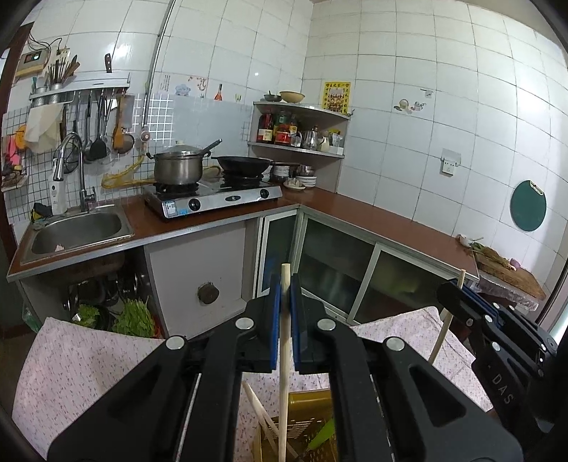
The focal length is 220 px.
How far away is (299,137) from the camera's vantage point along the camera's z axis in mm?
1523

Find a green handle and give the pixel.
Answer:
(322,435)

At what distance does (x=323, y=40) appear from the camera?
146.1cm

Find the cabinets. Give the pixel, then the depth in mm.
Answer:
(338,271), 1321 mm

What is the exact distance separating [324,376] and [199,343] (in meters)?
0.372

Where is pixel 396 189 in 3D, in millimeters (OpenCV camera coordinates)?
(821, -301, 1457)

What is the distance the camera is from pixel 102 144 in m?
0.723

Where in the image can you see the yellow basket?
(310, 411)

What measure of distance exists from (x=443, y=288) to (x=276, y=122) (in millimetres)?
1668

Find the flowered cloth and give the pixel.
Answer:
(87,357)

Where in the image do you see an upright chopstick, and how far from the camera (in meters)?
[283, 357], 0.110 meters

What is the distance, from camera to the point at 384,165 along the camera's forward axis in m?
1.473

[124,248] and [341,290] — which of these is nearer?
[124,248]

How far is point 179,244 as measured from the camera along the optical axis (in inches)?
34.31

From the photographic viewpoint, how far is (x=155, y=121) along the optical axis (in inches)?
39.13

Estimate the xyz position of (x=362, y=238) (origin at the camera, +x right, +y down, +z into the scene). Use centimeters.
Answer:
(41.3, 4.1, 111.8)

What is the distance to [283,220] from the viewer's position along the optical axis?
1.293 m

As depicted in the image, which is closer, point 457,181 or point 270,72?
point 457,181

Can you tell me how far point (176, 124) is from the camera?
3.639ft

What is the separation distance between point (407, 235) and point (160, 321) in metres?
1.352

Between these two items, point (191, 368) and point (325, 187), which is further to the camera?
point (325, 187)

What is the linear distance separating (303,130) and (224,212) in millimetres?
1039
